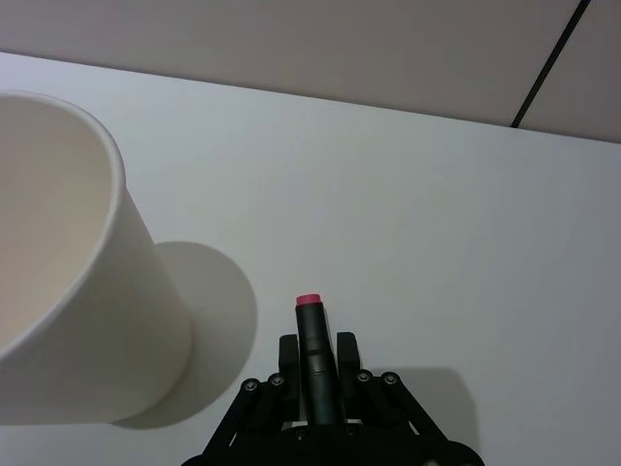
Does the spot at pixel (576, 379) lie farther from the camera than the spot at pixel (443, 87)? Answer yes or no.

no

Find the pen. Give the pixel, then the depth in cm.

(315, 358), 15.0 centimeters

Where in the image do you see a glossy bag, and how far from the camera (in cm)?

not in frame

